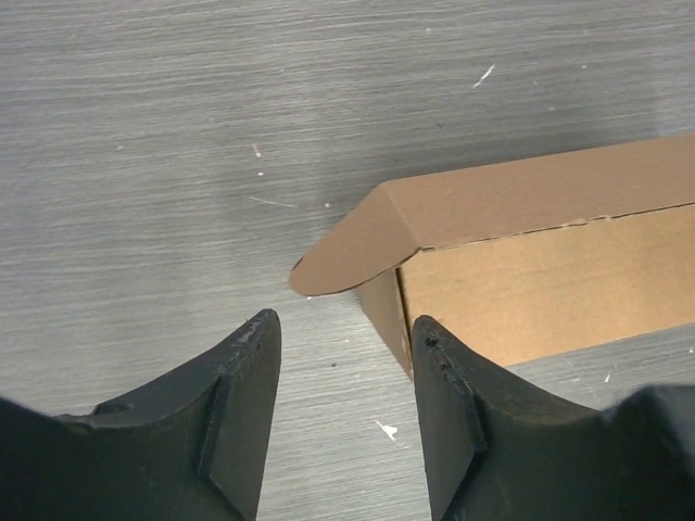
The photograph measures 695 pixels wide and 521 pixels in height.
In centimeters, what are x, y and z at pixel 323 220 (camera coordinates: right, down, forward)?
(-1.9, -3.1, 36.6)

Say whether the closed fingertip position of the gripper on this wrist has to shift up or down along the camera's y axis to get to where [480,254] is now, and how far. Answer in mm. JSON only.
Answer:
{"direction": "up", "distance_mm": 21}

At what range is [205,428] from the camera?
0.072m

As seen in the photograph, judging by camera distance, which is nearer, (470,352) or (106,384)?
(470,352)

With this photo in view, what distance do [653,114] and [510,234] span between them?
1.100 feet

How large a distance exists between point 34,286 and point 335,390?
24.2cm

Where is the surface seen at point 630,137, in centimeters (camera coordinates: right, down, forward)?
(23.2, -10.1, 38.1)

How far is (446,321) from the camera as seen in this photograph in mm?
190

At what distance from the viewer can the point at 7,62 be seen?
339 millimetres

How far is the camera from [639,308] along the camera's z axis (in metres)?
0.197

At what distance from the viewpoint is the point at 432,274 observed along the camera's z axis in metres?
0.188

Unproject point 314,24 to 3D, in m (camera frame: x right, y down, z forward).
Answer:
(-0.025, -0.178, 0.354)

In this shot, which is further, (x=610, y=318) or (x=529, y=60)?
(x=529, y=60)

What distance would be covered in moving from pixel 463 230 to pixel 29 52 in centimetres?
35.9

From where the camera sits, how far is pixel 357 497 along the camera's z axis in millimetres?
384

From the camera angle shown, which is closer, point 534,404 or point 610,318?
point 534,404

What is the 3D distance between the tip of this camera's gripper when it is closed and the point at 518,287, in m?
0.084

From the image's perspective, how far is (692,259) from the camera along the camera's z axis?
0.198 meters

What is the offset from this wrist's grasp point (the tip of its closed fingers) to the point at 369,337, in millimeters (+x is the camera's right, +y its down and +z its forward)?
(19, 42, 226)

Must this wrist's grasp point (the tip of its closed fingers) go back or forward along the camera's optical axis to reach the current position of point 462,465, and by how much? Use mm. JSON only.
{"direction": "back", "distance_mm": 72}

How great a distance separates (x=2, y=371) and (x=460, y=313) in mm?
354

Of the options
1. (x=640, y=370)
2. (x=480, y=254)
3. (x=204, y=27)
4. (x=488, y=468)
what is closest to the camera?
(x=488, y=468)

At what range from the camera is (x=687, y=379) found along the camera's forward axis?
1.313ft

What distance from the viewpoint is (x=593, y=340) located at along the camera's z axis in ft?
0.646

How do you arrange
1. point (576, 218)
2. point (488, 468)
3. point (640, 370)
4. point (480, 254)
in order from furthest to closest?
point (640, 370), point (480, 254), point (576, 218), point (488, 468)

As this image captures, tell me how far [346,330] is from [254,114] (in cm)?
18.1

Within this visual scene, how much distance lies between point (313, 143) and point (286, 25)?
9.0 cm
